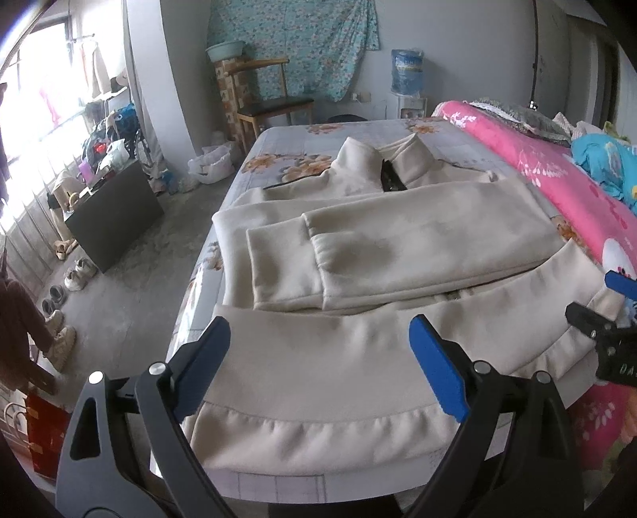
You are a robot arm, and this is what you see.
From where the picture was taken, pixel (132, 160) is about one thousand one millimetres away.
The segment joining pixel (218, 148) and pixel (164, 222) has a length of six hundred three millimetres.
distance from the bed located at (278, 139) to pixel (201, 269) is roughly four hundred twenty-seven millimetres
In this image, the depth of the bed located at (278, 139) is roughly five hundred sixty-six millimetres.
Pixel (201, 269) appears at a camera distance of two hundred seventy-six millimetres.
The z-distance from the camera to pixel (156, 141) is one thousand three hundred sixty-five millimetres.
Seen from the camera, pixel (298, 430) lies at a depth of one hundred thirty-three millimetres.
